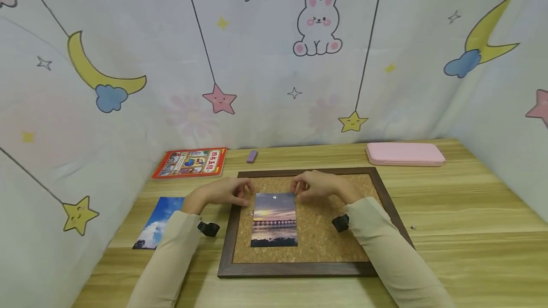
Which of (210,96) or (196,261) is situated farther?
(210,96)

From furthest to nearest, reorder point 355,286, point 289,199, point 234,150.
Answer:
point 234,150, point 289,199, point 355,286

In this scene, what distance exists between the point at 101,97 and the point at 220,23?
0.348 metres

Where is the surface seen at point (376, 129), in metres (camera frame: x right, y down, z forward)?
(0.317, -0.088, 0.673)

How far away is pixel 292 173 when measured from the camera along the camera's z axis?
60.8 centimetres

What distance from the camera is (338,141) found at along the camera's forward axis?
0.718 meters

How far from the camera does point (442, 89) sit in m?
0.572

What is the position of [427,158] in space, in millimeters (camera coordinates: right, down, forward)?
(435, 14, 607)

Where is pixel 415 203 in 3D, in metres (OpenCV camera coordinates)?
(0.344, 0.138, 0.521)

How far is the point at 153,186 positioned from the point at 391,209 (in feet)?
2.104

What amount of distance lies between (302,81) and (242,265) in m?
0.508

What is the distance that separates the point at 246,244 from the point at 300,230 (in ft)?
0.408

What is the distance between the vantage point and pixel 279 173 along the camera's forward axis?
60.9 centimetres

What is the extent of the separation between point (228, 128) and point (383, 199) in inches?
19.56

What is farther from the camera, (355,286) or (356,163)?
(356,163)

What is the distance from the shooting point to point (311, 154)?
0.671 metres

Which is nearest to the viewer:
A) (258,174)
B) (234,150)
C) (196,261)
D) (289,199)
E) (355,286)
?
(355,286)

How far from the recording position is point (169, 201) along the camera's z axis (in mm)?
565

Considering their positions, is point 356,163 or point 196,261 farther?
point 356,163

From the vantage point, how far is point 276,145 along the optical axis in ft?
2.413

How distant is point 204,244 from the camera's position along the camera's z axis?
47.2cm

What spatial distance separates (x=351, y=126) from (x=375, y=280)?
0.445 m

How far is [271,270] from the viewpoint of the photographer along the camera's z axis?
0.413 m
